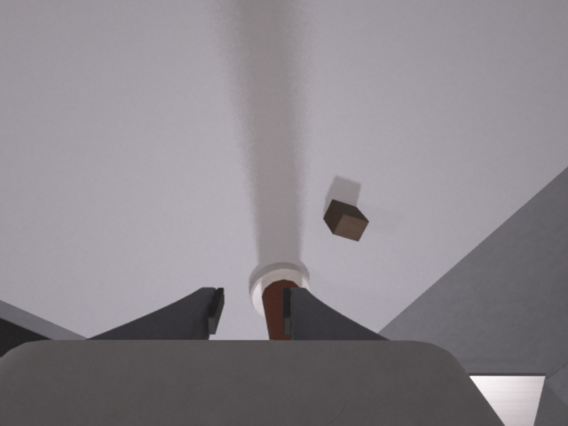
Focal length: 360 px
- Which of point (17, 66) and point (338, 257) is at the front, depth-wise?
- Point (17, 66).
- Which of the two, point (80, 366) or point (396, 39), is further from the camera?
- Point (396, 39).
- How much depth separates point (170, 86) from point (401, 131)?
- 7.3 cm.
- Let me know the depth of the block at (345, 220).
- 44.9 cm.
